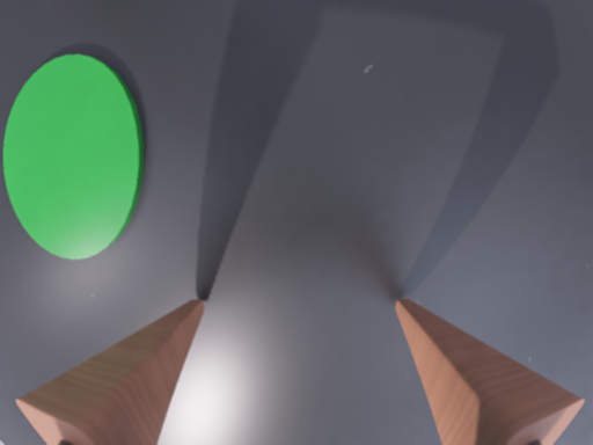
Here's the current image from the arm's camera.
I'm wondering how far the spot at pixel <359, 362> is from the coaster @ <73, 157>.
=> 16.2cm
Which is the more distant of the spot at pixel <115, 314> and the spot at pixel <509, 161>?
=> the spot at pixel <115, 314>
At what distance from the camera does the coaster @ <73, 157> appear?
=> 9.9cm
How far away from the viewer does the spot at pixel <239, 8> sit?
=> 8.9cm
